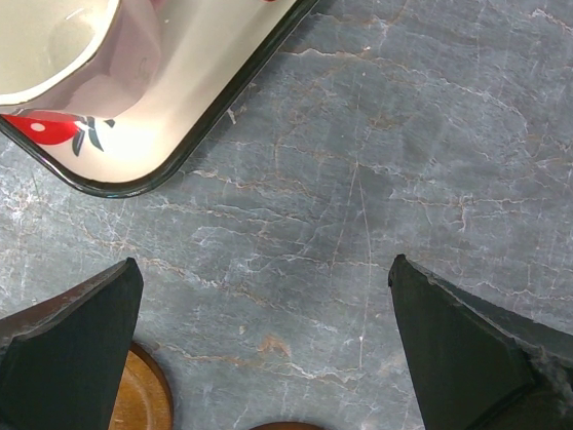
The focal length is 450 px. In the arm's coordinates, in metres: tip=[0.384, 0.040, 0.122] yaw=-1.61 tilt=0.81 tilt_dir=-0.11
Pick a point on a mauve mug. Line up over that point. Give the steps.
Mauve mug: pixel (28, 43)
Going straight down, the gripper lands at: (253, 232)
Error right in the image ~ -0.108 m
Error up in the image ~ 0.096 m
Image right, in the arm's axes = (cos(yaw), sin(yaw)) = (cos(-1.61), sin(-1.61)) = (-0.039, -0.999)
Image up, in the arm's axes = (-sin(yaw), cos(yaw)) = (0.999, -0.039)
Move = error right * image right + error up * image up = -0.108 * (-0.039, -0.999) + 0.096 * (0.999, -0.039) = (0.100, 0.104) m
Target = tip + move = (0.384, 0.040) + (0.100, 0.104) = (0.484, 0.144) m
Length of the move = sqrt(0.100**2 + 0.104**2) = 0.144 m
Lined up before the move (within 0.02 m)? 0.144 >= 0.02, so no
